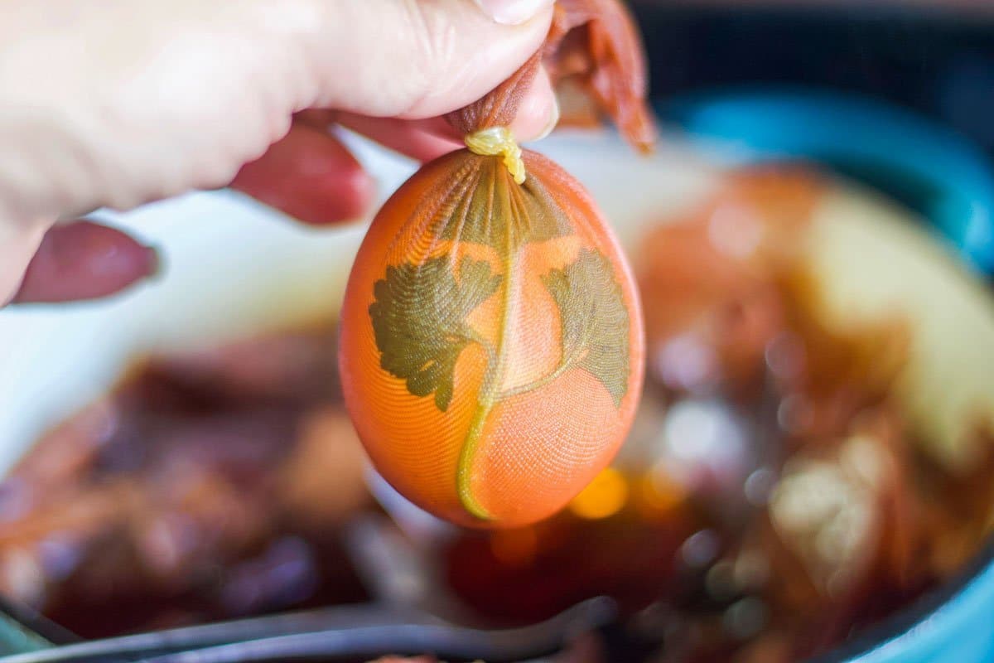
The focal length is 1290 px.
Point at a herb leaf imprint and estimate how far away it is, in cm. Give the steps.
Pixel: (593, 320)
Edges: (580, 253), (617, 405)
Size in the image = sqrt((617 - 580)^2 + (405 - 253)^2) = 156 px
True size: about 2.3 cm
Distance = focal length * true size / size in the image = 1290 * 2.3 / 156 = 19.0 cm
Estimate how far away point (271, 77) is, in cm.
18.6
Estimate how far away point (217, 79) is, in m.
0.181
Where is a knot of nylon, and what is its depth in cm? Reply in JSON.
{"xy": [499, 148], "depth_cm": 18.9}
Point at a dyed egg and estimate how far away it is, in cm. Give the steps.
Pixel: (491, 340)
Edges: (488, 158), (494, 525)
Size in the image = sqrt((494 - 488)^2 + (525 - 158)^2) = 367 px
True size: about 5.3 cm
Distance = focal length * true size / size in the image = 1290 * 5.3 / 367 = 18.6 cm
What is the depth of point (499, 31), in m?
0.188
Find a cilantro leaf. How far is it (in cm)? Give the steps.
Pixel: (428, 320)
Edges: (407, 385), (448, 258)
Size in the image = sqrt((448 - 407)^2 + (385 - 258)^2) = 133 px
True size: about 1.9 cm
Distance = focal length * true size / size in the image = 1290 * 1.9 / 133 = 18.4 cm
